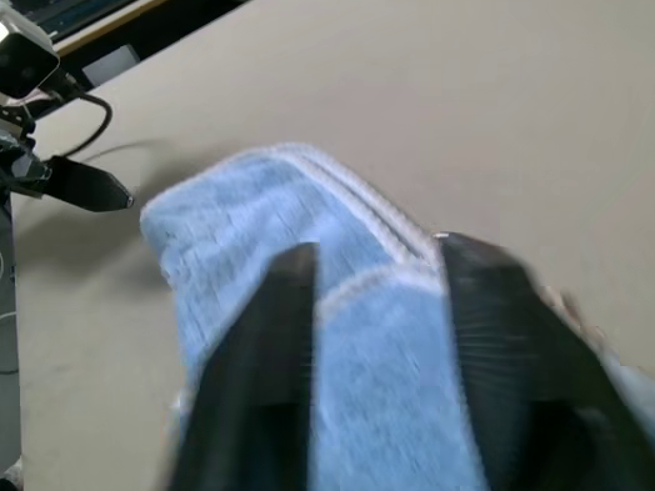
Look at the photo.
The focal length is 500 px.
distance from camera to the surface at (385,136) (millimetres): 292
point-to-point distance the surface at (285,154)–the surface at (79,203) (millimetres): 126
the surface at (285,154) distance to camera (millimetres): 286
the surface at (79,203) z-depth (millimetres): 292
